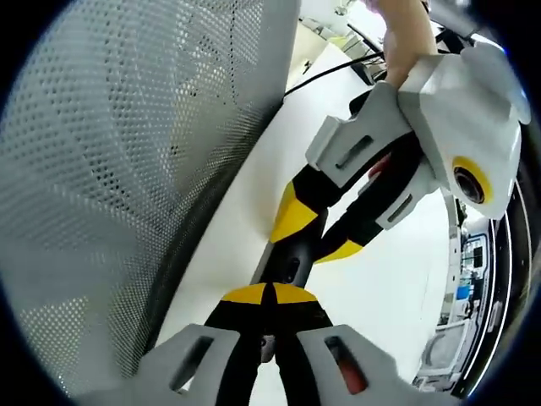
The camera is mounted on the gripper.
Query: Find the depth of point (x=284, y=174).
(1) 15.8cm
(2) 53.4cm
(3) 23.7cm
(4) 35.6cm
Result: (1) 15.8cm
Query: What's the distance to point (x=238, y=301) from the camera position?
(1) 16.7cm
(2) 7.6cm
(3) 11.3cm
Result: (2) 7.6cm
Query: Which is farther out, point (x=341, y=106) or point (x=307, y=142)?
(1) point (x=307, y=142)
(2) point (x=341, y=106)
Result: (2) point (x=341, y=106)
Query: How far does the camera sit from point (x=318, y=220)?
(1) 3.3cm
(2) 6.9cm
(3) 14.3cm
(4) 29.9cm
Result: (3) 14.3cm
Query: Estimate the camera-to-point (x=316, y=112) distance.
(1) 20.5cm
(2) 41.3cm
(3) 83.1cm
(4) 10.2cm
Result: (1) 20.5cm
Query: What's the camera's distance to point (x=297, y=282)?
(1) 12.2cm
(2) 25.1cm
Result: (1) 12.2cm
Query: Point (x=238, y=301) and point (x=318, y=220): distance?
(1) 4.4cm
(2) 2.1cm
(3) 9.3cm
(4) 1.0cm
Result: (3) 9.3cm
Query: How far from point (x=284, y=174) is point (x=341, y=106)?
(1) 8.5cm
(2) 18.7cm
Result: (2) 18.7cm
